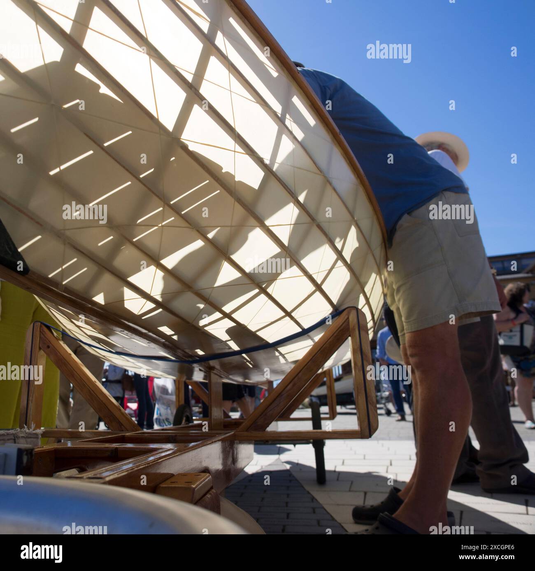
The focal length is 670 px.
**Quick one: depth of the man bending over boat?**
1.90 meters

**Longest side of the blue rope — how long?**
0.92 meters

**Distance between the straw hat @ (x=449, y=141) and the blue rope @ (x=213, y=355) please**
1.95 meters

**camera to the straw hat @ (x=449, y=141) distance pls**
3.39 meters

